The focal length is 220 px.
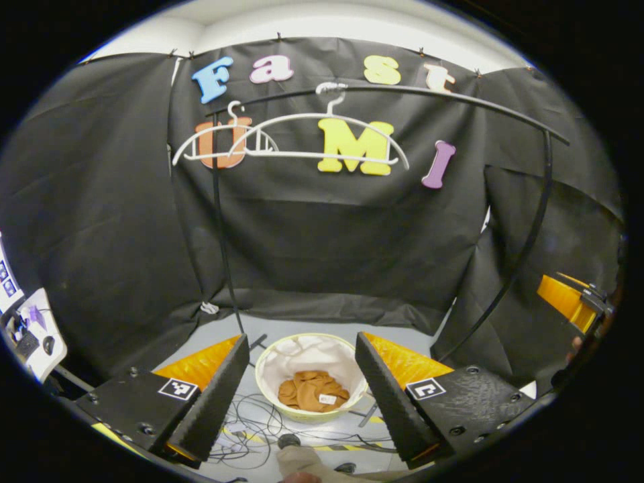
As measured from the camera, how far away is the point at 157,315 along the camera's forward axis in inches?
36.77

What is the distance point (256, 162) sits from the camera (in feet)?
2.927

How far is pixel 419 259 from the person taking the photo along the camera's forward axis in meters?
1.058

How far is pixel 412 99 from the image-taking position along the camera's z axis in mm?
691

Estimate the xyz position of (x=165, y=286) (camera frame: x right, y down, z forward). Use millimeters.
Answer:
(-894, 294, 969)

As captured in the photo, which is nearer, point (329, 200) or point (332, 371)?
point (332, 371)

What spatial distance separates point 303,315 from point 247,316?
1.330ft

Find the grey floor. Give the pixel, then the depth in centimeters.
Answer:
(280, 332), 125.7 centimeters

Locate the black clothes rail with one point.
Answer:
[547,168]

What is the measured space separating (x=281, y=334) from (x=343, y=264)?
2.155 feet

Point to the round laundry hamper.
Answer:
[273, 386]

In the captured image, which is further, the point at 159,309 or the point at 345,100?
the point at 159,309

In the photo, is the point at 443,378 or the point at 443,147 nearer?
the point at 443,378

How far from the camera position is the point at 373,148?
33.06 inches

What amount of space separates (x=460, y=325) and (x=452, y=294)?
0.762 feet

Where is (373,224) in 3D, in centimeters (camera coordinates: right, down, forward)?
(25.0, -9.4, 101.8)

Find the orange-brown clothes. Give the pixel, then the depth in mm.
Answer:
(312, 392), 655 mm

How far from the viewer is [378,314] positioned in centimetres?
128.8

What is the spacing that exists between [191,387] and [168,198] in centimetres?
116.2

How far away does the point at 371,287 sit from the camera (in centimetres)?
122.3

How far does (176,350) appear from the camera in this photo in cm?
98.6
